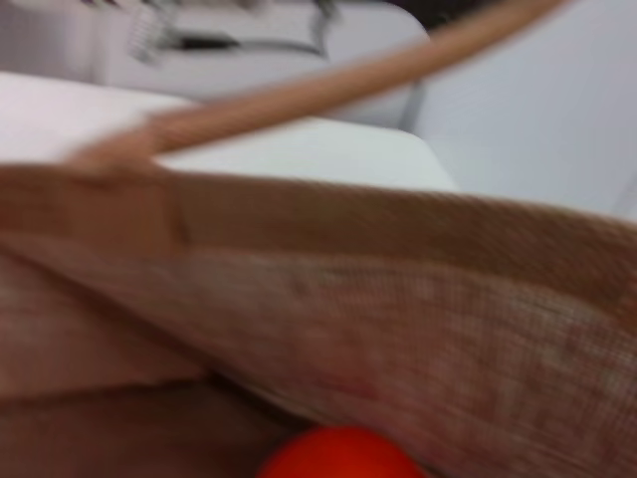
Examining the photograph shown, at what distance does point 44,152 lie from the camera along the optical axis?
499 millimetres

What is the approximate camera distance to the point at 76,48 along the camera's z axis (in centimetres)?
65.3

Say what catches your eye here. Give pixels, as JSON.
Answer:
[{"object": "woven cloth", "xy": [398, 328]}]

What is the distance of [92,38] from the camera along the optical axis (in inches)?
25.47
